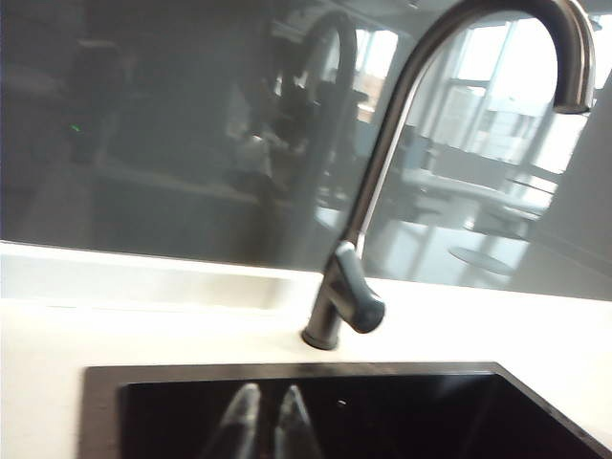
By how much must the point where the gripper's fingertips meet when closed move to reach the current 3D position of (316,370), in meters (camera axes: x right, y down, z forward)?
(0.011, 0.107, 0.354)

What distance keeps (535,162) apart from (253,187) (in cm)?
45.0

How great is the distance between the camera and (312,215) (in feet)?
1.80

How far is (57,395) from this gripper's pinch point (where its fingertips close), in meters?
0.31

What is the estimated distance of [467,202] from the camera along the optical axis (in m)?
0.65

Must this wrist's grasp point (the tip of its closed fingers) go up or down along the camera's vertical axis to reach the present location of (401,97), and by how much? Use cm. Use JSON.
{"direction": "up", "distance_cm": 17.7}

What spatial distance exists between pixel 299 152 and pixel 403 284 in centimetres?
25.7

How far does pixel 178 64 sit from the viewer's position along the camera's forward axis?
43.2 cm

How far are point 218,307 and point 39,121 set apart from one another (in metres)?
0.26

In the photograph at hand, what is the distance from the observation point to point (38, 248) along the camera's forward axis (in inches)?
17.10

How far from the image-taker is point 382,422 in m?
0.50

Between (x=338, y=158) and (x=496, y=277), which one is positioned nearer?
(x=338, y=158)

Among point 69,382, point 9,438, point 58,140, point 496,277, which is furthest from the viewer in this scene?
point 496,277

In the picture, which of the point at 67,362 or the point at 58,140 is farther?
the point at 58,140

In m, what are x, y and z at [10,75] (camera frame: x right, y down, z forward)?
(-0.267, -0.137, 0.382)

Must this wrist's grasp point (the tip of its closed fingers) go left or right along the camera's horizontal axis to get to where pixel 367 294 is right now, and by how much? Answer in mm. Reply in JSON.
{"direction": "right", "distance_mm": 63}

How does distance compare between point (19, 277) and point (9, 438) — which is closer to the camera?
point (9, 438)

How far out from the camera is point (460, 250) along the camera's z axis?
0.68m

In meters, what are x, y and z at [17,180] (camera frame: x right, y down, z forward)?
(-0.281, -0.048, 0.412)

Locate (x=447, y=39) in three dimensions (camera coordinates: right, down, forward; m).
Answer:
(0.126, -0.181, 0.414)

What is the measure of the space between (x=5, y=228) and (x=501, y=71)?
0.61m

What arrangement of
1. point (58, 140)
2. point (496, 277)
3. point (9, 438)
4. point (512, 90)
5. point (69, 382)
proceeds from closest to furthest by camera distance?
point (9, 438) < point (69, 382) < point (58, 140) < point (512, 90) < point (496, 277)

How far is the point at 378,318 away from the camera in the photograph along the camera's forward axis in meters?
0.44

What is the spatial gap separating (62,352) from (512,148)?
619 mm

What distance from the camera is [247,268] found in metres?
0.53

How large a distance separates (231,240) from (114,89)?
0.659ft

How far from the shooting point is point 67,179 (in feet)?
1.41
